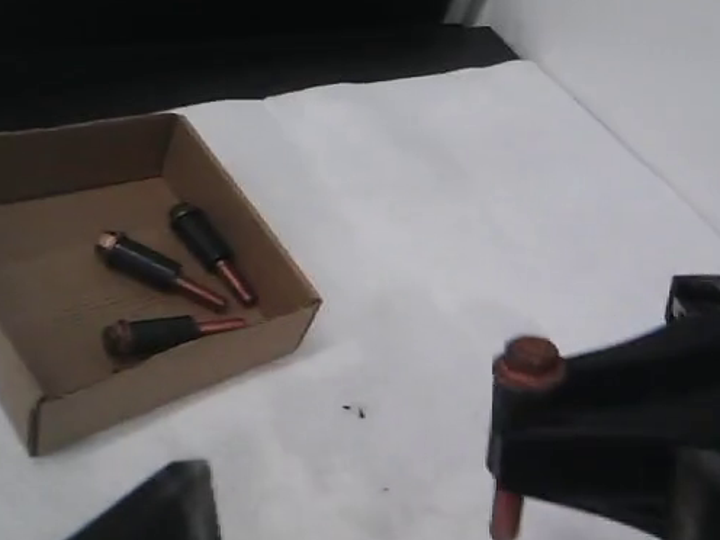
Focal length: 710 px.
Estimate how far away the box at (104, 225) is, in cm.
39.7
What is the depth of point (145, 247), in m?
0.405
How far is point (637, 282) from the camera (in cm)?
61.2
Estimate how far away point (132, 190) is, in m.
0.445
